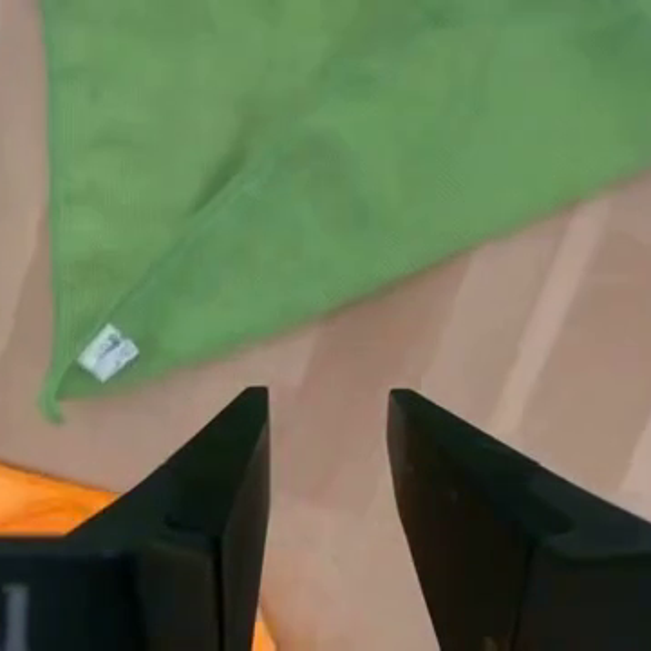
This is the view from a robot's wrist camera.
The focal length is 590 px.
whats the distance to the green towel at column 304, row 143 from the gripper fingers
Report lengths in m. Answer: 0.167 m
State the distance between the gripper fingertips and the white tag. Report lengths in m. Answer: 0.178 m
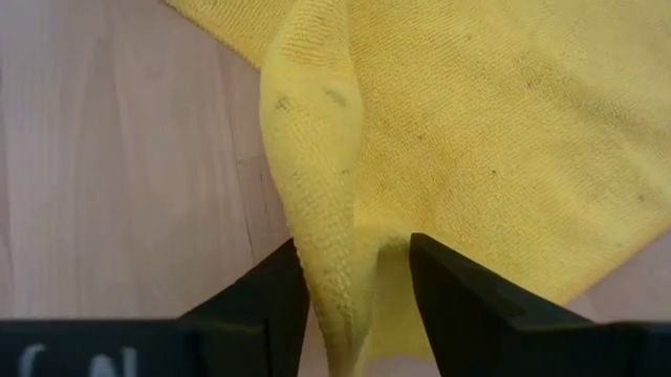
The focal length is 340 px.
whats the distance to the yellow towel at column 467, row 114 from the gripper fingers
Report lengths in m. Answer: 0.089 m
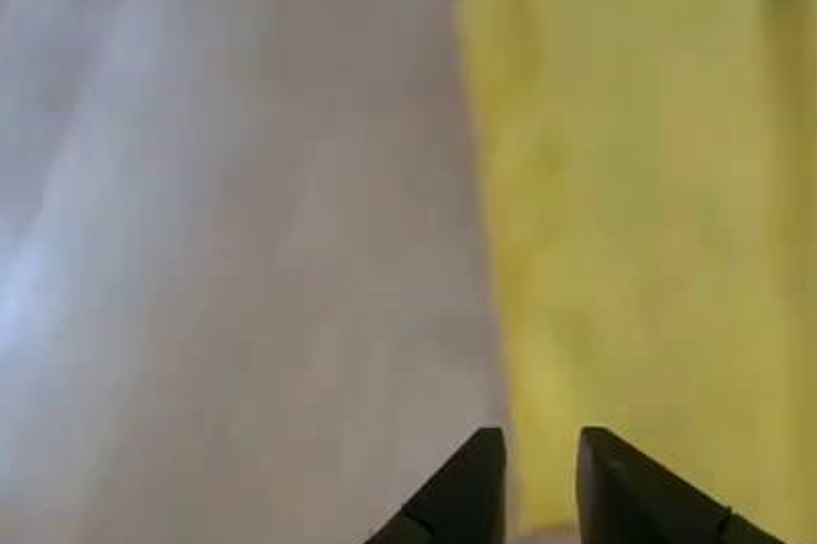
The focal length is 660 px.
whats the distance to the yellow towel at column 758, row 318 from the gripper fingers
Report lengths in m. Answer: 0.094 m
